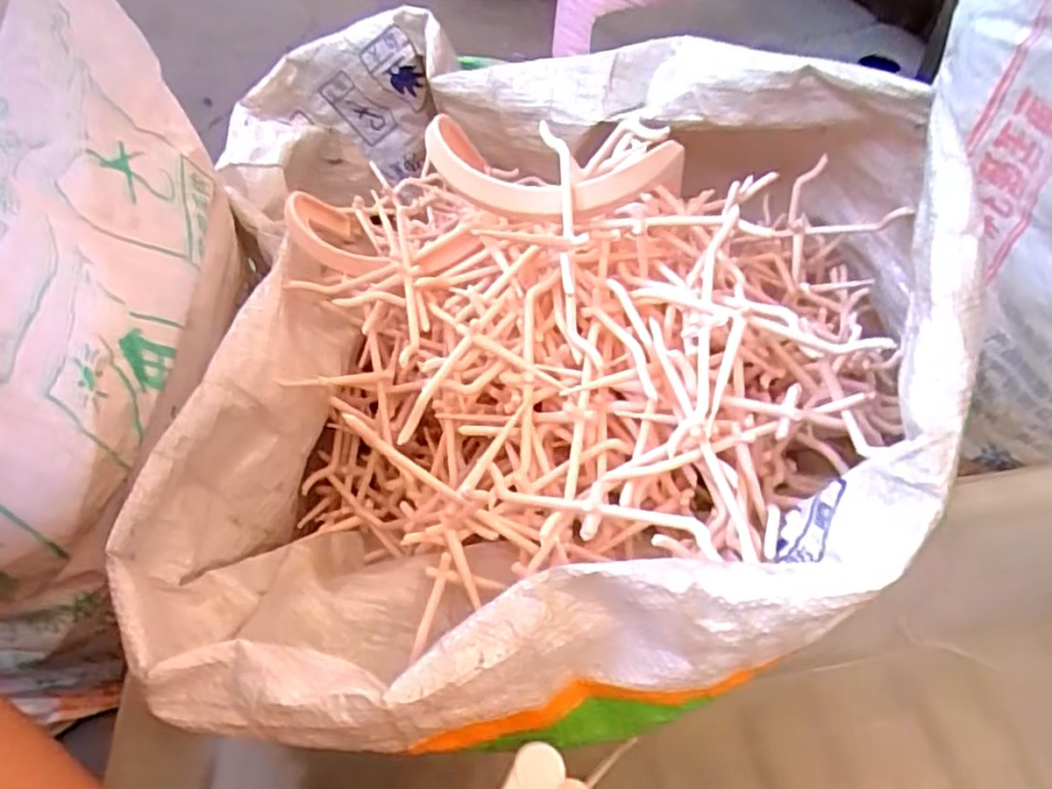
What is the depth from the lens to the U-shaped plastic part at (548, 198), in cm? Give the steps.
Opposite edges: (426, 157), (681, 185)
Physical span across the view ≈ 16.1 cm
Span in the image = √((681 - 426)² + (185 - 157)²) = 257 px
Focal length ≈ 700 px
Depth = focal length · physical span / span in the image = 700 · 16.1 / 257 = 43.9 cm
